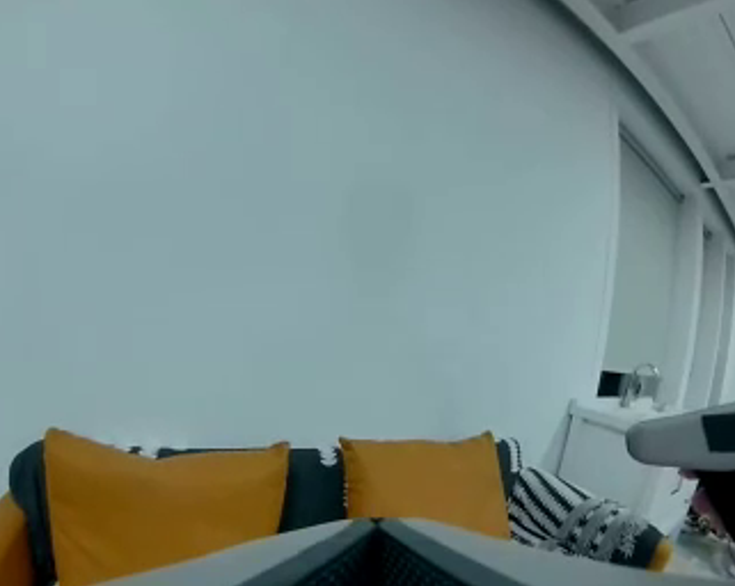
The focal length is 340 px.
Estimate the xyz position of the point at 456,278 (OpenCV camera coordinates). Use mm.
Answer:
(275, -51, 1057)

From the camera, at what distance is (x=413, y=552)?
0.07 metres

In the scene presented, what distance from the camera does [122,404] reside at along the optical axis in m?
0.67

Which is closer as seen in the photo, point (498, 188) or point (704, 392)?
point (498, 188)

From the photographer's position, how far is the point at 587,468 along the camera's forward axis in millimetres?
1191

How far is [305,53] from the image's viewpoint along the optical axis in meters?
0.88

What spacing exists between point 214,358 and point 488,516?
842mm

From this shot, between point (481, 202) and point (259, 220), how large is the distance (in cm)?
70.0

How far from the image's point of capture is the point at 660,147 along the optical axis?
1.98 m

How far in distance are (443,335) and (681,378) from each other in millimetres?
2630

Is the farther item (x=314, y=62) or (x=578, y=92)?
(x=578, y=92)

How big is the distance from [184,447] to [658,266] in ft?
9.78

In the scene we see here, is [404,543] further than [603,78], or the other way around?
[603,78]

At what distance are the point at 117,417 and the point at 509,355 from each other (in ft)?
3.91

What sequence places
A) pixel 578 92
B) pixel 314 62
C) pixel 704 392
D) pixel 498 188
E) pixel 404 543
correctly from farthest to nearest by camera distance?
pixel 704 392 → pixel 578 92 → pixel 498 188 → pixel 314 62 → pixel 404 543

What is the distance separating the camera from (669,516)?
1128 millimetres

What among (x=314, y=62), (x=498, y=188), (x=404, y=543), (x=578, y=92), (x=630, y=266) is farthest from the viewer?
(x=630, y=266)

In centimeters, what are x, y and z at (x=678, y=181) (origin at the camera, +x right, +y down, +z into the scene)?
(253.6, -104.8, 227.5)

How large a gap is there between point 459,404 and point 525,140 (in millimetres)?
999

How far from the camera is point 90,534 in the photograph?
0.41 m

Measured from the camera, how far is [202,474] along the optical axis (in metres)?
0.57

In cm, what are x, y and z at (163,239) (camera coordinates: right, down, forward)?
(-45.7, -13.4, 73.2)

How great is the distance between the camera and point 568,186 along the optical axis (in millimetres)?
1322
